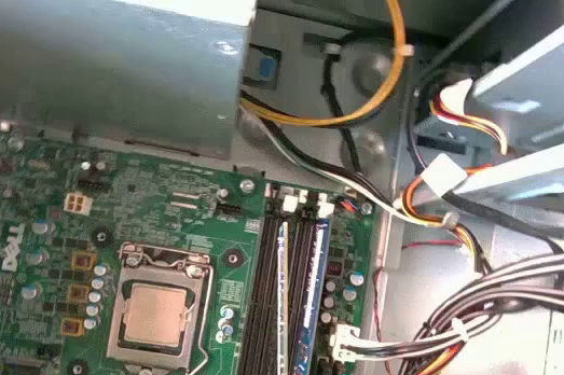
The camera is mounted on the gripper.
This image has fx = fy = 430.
Measured across, the CPU socket comes to 5.2 cm.
